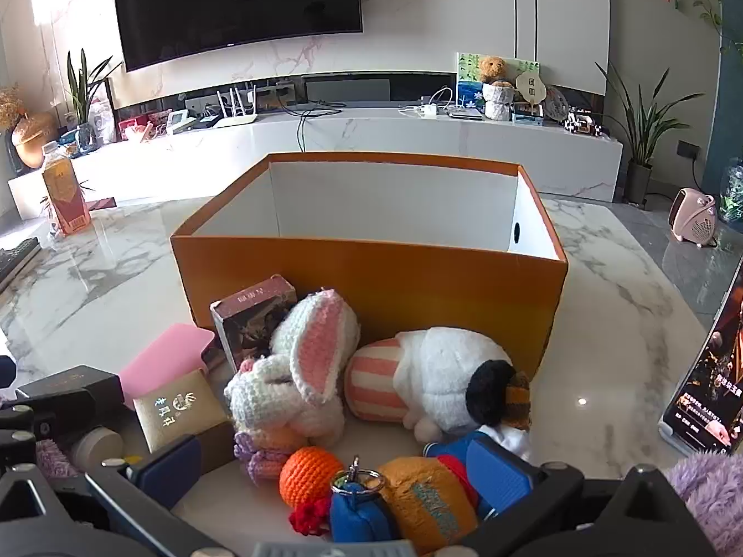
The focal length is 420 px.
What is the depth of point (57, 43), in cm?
151.3
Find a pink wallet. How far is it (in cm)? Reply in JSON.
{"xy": [175, 355], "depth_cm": 33.6}
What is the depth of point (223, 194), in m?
0.373
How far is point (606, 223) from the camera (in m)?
0.538
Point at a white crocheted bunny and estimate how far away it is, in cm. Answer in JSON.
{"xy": [285, 405], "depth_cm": 23.5}
